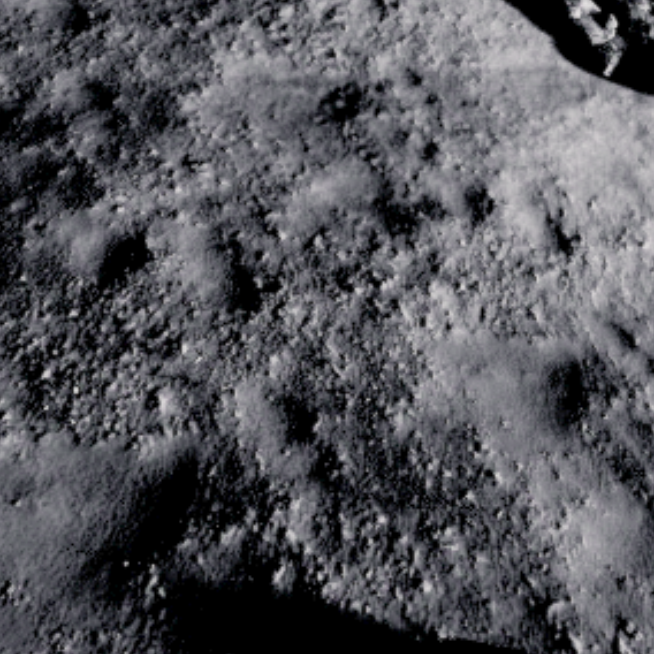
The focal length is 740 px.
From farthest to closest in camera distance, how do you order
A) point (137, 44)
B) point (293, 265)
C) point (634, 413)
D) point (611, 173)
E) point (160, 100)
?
point (611, 173) → point (137, 44) → point (160, 100) → point (634, 413) → point (293, 265)

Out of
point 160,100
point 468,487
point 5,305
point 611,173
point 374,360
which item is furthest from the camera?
point 611,173

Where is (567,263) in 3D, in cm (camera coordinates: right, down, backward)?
(249, -61, -867)

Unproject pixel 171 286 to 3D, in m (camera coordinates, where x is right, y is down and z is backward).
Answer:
(-1.31, -0.32, -6.05)

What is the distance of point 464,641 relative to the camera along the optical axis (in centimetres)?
476

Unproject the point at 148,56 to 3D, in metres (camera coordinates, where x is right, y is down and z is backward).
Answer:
(-1.99, -2.89, -8.25)

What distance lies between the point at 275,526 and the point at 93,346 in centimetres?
191

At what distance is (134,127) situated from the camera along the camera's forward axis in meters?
7.35

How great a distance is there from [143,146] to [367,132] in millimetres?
2712

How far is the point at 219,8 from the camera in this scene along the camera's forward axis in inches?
364

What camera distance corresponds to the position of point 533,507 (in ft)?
19.0

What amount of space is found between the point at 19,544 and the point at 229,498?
1.42 meters

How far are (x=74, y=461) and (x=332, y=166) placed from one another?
4.57 m

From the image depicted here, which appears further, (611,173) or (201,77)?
(611,173)

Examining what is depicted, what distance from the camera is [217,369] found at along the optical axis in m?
5.65

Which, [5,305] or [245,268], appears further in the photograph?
[245,268]

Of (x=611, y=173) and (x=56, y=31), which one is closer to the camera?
(x=56, y=31)

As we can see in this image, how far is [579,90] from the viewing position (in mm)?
11545

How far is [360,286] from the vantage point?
6934 mm

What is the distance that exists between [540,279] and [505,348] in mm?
1344

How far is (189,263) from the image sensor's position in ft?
20.7

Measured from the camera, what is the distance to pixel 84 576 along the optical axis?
13.5 feet

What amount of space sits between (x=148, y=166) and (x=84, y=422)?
3.01 metres
